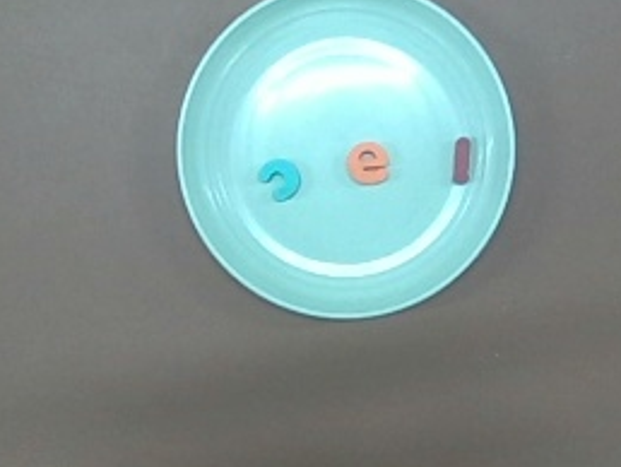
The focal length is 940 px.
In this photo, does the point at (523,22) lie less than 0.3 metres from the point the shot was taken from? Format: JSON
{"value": false}
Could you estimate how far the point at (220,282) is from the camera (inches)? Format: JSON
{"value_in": 22.8}
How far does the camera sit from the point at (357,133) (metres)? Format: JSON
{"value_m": 0.564}
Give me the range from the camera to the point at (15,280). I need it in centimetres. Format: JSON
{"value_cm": 57.8}
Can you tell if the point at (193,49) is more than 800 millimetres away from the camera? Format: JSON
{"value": false}
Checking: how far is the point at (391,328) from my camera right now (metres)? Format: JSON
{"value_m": 0.581}
